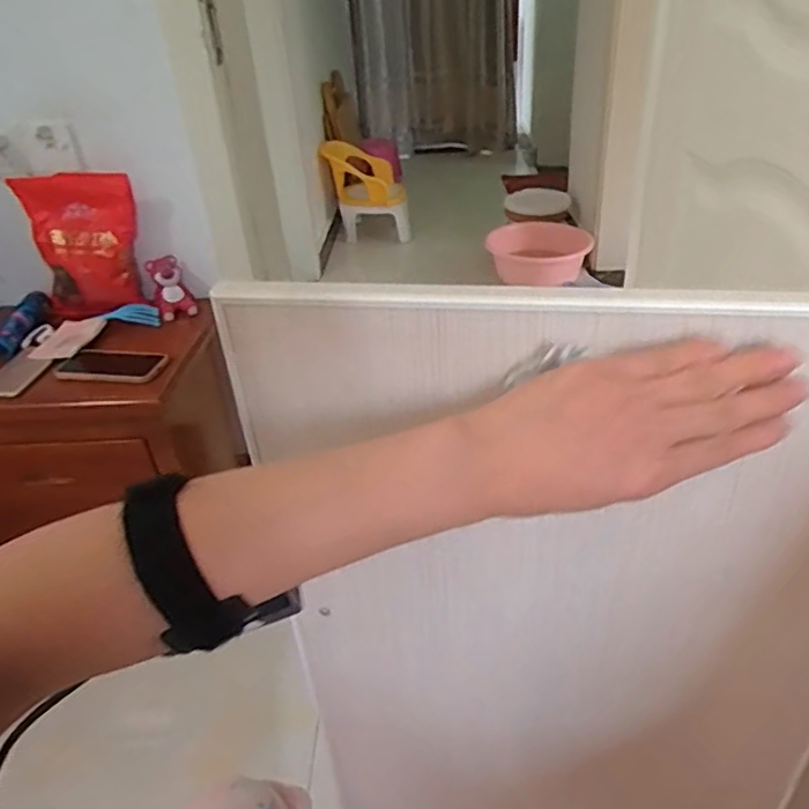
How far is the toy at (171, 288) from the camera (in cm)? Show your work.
Edge pixels: (156, 258), (173, 320)
True size ≈ 12.1 cm
Apparent size = √((173 - 156)² + (320 - 258)²) = 64 px
Focal length ≈ 670 px
Depth = focal length × true size / apparent size = 670 × 12.1 / 64 = 126.7 cm
